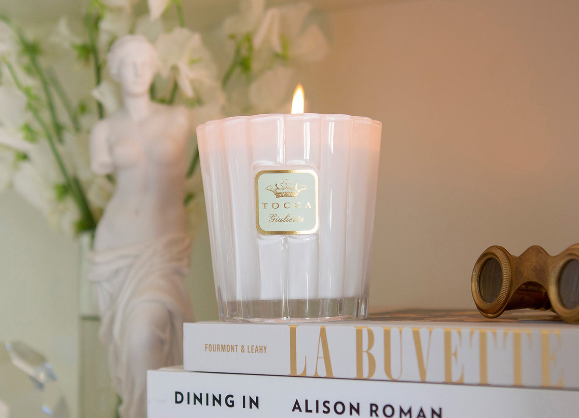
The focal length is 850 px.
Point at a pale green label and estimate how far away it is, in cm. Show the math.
Pixel: (286, 201)
Opposite edges: (283, 169), (289, 234)
Apparent span = √((289 − 283)² + (234 − 169)²) = 65 px
Actual span ≈ 3.0 cm
Distance = focal length × actual span / apparent span = 850 × 3.0 / 65 = 39.2 cm
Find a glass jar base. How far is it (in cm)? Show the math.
Pixel: (295, 310)
Opposite edges: (219, 312), (366, 308)
Apparent span = √((366 − 219)² + (312 − 308)²) = 147 px
Actual span ≈ 6.9 cm
Distance = focal length × actual span / apparent span = 850 × 6.9 / 147 = 39.9 cm
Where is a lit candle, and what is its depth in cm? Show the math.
Pixel: (290, 213)
Opposite edges: (292, 319), (297, 88)
Apparent span = √((297 − 292)² + (319 − 88)²) = 231 px
Actual span ≈ 10.8 cm
Distance = focal length × actual span / apparent span = 850 × 10.8 / 231 = 39.7 cm
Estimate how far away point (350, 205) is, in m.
0.403
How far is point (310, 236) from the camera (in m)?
0.393
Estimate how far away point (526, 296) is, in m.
0.401
